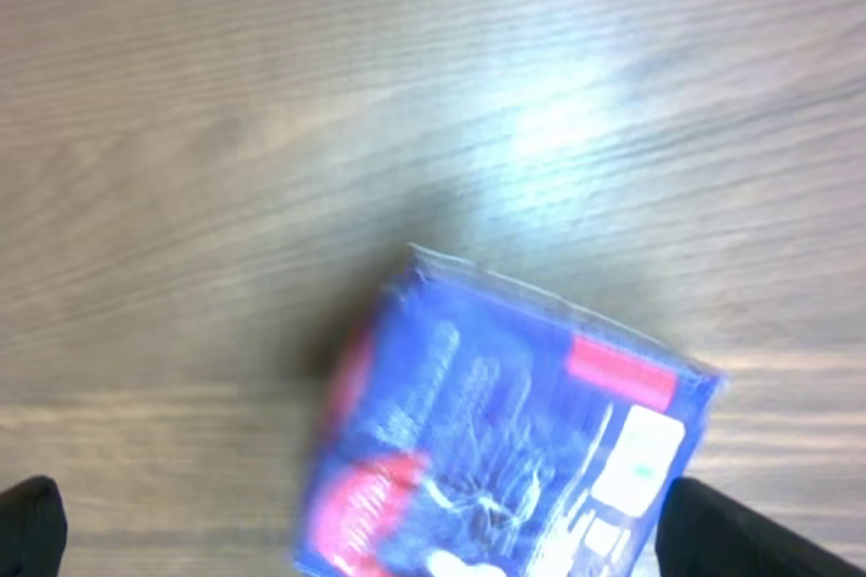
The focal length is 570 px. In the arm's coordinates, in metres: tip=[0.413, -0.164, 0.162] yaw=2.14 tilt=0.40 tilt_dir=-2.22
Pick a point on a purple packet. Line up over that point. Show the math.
Purple packet: at (513, 440)
Spot straight below the gripper: (390, 380)
Error right in the picture ~ 0.043 m
Error up in the picture ~ -0.019 m
Picture right, in the arm's axes = (cos(yaw), sin(yaw)) = (cos(2.14), sin(2.14)) = (-0.539, 0.842)
Picture up, in the arm's axes = (-sin(yaw), cos(yaw)) = (-0.842, -0.539)
Move = error right * picture right + error up * picture up = 0.043 * (-0.539, 0.842) + (-0.019) * (-0.842, -0.539) = (-0.007, 0.046) m
Target = tip + move = (0.413, -0.164) + (-0.007, 0.046) = (0.406, -0.118) m
Length of the move = sqrt((-0.007)**2 + 0.046**2) = 0.047 m
Lined up to begin with (within 0.02 m)? 0.047 >= 0.02, so no
